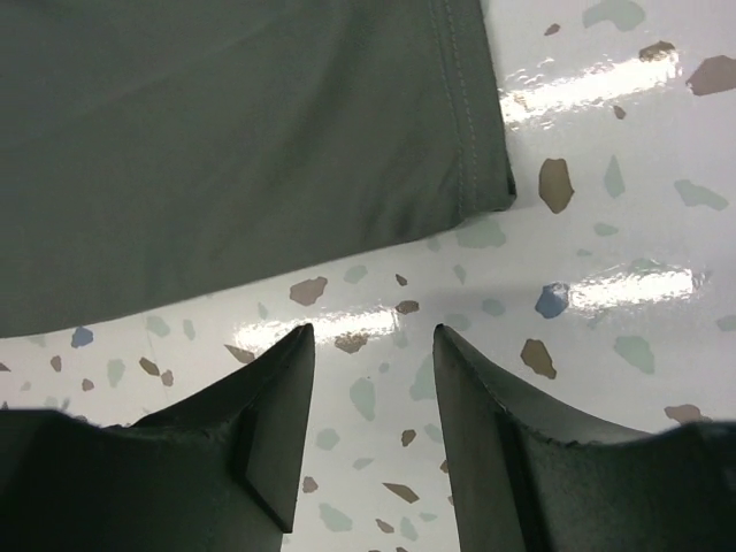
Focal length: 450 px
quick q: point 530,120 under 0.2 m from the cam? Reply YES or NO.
YES.
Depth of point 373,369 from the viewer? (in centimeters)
Its depth is about 21.2 cm.
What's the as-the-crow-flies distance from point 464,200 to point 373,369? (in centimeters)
Just about 8.7 cm.
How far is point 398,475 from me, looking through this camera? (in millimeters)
Around 222 mm.
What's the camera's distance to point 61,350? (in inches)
Looks like 10.5 in.
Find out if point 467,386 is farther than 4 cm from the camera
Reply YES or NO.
YES.
